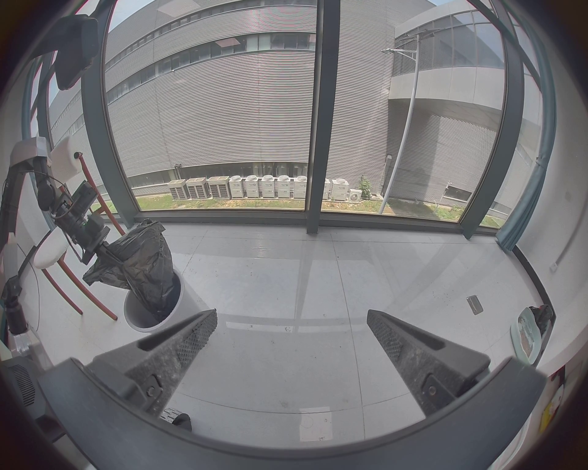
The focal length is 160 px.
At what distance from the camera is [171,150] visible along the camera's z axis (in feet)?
2.375

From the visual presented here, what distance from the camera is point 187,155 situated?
73.1 cm

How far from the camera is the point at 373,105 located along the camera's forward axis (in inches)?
23.06

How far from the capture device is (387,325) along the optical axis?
0.196ft

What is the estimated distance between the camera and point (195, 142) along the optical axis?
0.725m

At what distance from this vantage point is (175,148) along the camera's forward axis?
726 millimetres

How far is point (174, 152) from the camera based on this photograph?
28.69 inches
